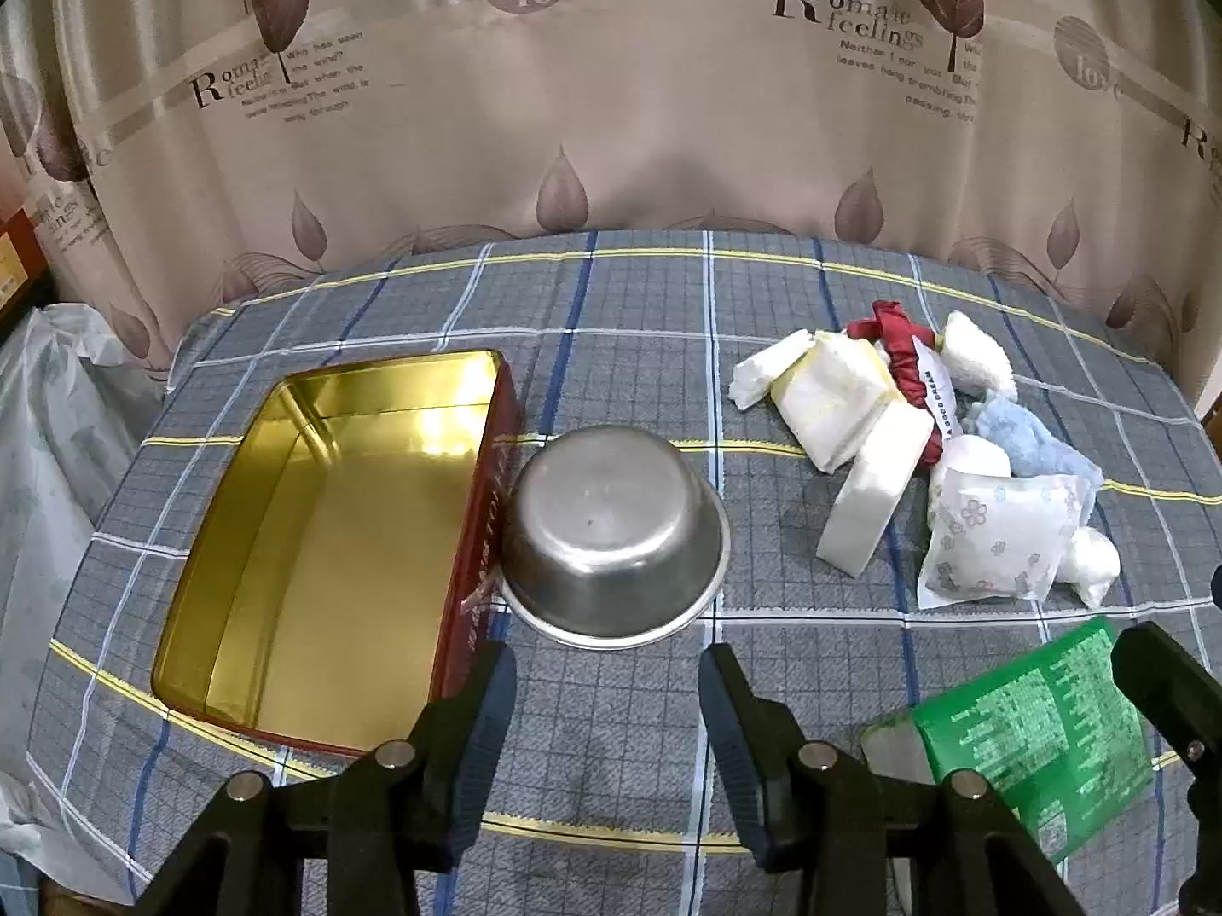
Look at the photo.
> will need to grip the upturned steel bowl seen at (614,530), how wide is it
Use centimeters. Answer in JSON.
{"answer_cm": 11.7}
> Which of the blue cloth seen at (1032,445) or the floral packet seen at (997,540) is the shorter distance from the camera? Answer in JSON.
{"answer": "floral packet"}
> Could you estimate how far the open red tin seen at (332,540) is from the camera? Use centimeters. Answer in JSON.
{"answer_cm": 28.6}
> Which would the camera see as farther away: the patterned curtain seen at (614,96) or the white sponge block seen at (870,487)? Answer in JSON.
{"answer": "patterned curtain"}
